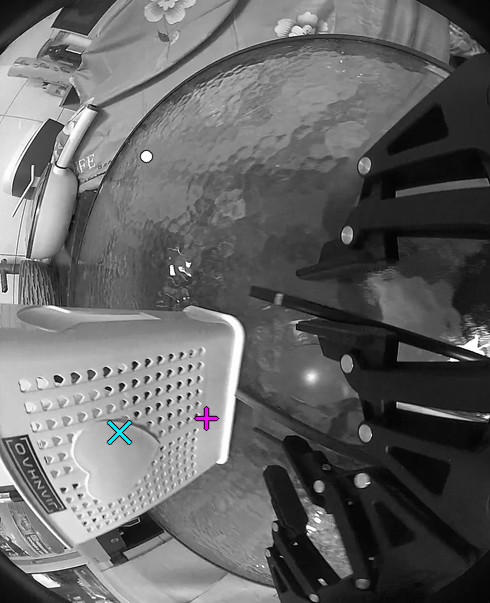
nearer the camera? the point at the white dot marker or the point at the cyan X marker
The point at the cyan X marker
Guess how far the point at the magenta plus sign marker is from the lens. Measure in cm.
Around 14.0 cm
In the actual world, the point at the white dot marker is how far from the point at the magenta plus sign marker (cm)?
Around 31.5 cm
